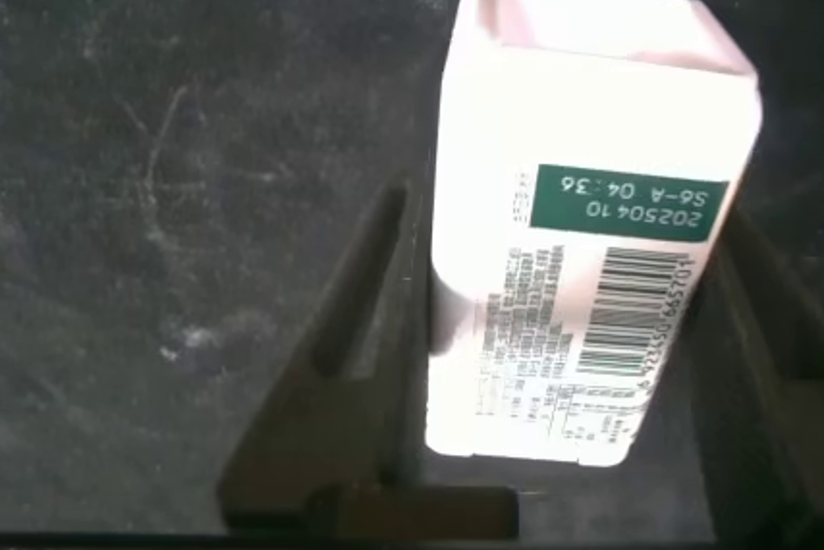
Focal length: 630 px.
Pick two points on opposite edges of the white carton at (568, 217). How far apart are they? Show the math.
Real size ~ 4.4 cm
Opposite edges: (435, 208), (718, 228)
Size in the image = sqrt((718 - 435)**2 + (228 - 208)**2) = 284 px
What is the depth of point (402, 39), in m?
0.111
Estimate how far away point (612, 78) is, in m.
0.085
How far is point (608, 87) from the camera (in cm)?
8.5
